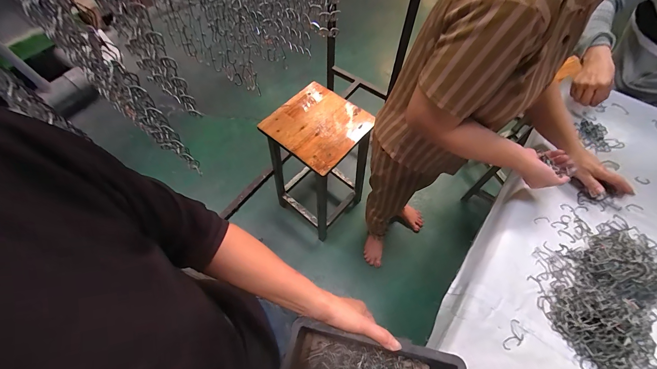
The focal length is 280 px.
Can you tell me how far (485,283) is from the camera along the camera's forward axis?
538mm

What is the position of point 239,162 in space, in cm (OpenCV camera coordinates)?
(-50.4, -12.8, 158.2)

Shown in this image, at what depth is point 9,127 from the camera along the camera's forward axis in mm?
149

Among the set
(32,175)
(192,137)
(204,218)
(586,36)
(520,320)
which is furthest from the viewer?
(192,137)

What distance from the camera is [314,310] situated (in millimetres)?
391

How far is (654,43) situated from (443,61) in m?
0.832

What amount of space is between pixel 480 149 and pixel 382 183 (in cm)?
35.6

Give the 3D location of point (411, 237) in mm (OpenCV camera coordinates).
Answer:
(412, 264, 1377)

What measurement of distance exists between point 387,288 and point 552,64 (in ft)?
3.460

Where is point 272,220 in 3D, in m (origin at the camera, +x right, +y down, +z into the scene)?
(-0.274, 0.177, 1.367)

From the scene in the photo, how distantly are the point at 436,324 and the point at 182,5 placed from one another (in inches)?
33.30

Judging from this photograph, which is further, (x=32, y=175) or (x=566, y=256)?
(x=566, y=256)

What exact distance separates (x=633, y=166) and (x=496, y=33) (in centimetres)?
63.7

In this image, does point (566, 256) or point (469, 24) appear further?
point (566, 256)

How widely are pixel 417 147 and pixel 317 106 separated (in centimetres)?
43.5

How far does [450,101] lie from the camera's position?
441 millimetres

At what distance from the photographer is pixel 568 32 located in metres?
0.456

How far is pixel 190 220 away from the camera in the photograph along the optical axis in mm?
330

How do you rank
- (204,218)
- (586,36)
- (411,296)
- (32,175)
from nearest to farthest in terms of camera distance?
(32,175), (204,218), (586,36), (411,296)

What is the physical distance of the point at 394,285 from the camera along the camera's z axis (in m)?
1.275

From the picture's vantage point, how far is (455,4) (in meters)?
0.392

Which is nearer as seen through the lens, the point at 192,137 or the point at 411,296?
the point at 411,296

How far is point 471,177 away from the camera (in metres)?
1.552
